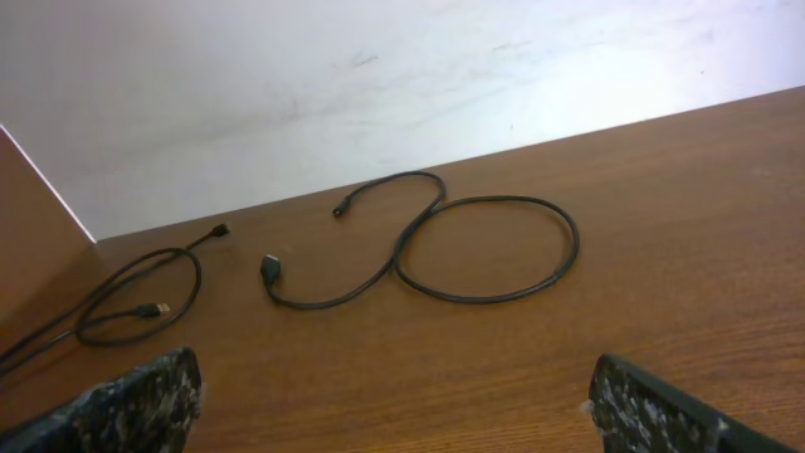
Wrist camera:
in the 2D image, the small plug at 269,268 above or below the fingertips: above
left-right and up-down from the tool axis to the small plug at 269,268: 15.0cm left and 17.0cm down
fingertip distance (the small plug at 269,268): 39.0cm
